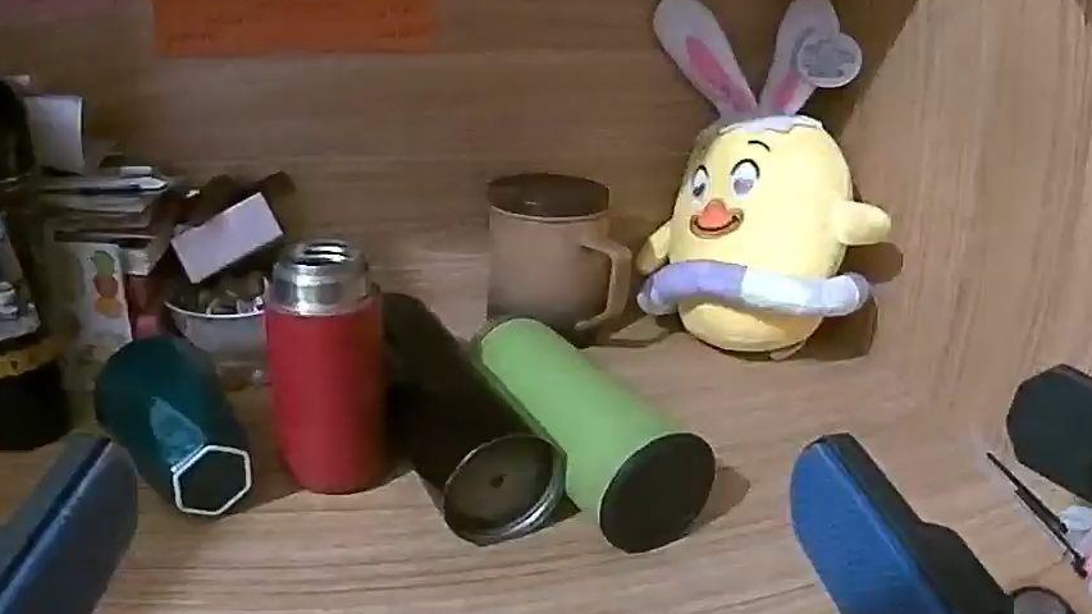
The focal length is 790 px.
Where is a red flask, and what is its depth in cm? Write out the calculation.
Pixel: (327, 375)
Edges: (268, 370), (383, 362)
Apparent size = sqrt((383 - 268)**2 + (370 - 362)**2) = 115 px
Physical size ~ 5.9 cm
Depth = focal length * physical size / apparent size = 790 * 5.9 / 115 = 40.5 cm
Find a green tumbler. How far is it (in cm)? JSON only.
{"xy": [640, 473], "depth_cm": 34.0}
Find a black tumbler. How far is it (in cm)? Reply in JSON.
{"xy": [498, 479], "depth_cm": 36.3}
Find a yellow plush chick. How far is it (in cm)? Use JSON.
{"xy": [746, 260], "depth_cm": 51.7}
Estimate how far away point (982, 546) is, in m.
0.325
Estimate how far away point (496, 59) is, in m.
0.601
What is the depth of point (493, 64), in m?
0.602
